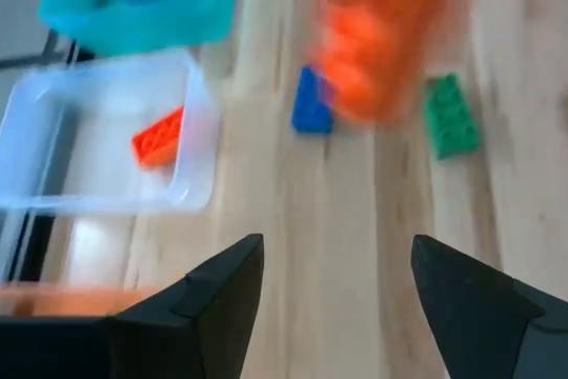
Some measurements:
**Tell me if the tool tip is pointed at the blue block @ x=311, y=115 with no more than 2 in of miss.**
Yes

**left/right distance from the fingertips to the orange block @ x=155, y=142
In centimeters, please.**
To line the gripper up with the orange block @ x=155, y=142, it needs to move 15.5 cm to the left.

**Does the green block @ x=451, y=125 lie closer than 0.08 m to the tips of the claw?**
No

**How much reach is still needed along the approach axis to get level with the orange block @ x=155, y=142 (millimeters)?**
Looking down the gripper's axis, the fingertips are behind the orange block @ x=155, y=142 by 209 mm.

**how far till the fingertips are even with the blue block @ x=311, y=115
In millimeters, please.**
Only counting the approach direction, the blue block @ x=311, y=115 is forward of the fingertip plane by 192 mm.

